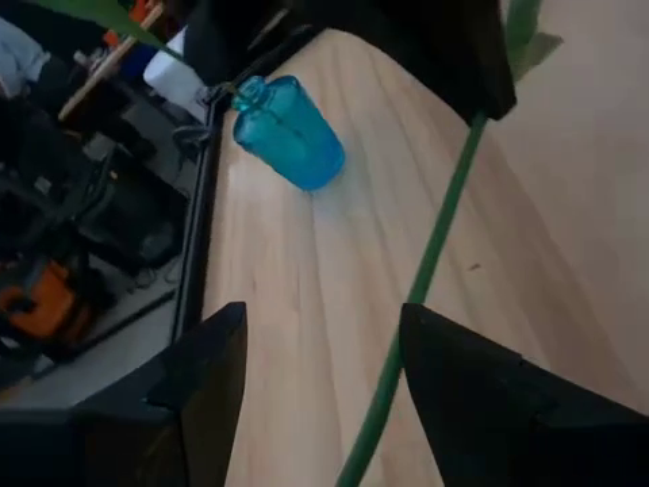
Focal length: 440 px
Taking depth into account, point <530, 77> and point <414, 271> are 0.15 m apart.
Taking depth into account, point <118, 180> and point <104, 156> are 0.22 m apart.
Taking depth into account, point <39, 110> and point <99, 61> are 0.55 m apart.
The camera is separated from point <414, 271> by 0.27 m.
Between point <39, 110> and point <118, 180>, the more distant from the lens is point <39, 110>.
